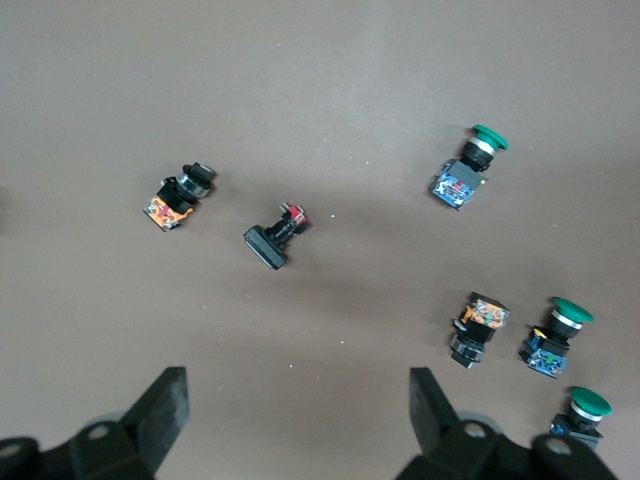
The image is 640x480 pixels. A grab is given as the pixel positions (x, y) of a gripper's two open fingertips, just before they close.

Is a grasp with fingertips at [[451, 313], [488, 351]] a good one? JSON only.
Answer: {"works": true}

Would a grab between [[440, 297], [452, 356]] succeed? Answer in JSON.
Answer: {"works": false, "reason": "finger_hits_object"}

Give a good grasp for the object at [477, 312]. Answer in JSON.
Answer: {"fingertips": [[437, 331], [514, 319]]}

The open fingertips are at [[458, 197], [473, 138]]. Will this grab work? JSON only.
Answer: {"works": false, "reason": "too_narrow"}

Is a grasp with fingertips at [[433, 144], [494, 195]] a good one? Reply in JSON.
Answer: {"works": true}

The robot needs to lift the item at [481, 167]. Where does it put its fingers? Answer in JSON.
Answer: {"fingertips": [[441, 151], [490, 184]]}

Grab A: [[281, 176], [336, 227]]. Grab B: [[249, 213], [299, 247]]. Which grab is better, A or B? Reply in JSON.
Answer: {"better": "B", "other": "misses"}

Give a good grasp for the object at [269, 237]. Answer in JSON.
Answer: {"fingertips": [[257, 206], [309, 266]]}

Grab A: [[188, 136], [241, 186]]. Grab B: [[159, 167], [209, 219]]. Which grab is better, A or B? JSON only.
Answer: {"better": "B", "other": "slips"}

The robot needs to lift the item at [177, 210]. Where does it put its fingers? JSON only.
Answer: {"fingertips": [[163, 173], [205, 212]]}

